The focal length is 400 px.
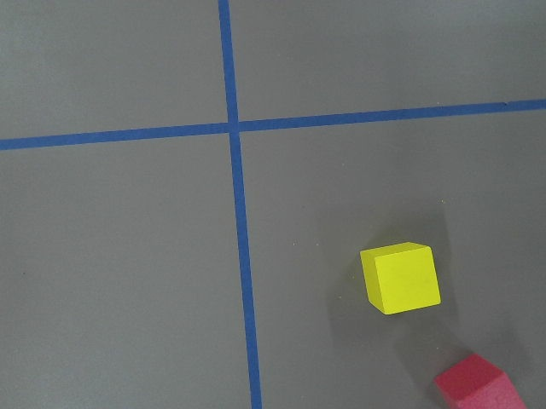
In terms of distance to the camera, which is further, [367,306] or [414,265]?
[367,306]

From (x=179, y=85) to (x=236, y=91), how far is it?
0.180 ft

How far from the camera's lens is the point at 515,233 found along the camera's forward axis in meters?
0.388

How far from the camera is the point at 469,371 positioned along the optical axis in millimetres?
362

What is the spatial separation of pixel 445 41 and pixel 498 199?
16.4cm

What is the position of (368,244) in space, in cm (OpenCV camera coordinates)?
(9.3, 3.7, 38.4)

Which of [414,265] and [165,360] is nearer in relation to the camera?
[414,265]

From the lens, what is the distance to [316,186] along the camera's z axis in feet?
1.256

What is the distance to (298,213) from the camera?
1.253ft

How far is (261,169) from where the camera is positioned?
1.252 ft

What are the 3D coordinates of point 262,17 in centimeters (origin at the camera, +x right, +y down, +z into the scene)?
(-1.0, -18.3, 38.3)

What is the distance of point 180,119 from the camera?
1.246 feet

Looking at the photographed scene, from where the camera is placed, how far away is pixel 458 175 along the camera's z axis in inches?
15.23

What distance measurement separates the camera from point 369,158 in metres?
0.385

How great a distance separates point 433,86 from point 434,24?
6.2 cm

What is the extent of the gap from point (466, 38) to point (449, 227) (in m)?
0.187

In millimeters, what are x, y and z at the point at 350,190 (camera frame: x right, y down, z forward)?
(75, -15, 384)

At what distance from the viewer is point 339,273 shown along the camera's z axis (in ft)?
1.255

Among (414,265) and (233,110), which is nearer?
(414,265)

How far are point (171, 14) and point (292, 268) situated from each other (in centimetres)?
27.2

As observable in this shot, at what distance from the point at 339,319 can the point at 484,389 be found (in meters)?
0.132
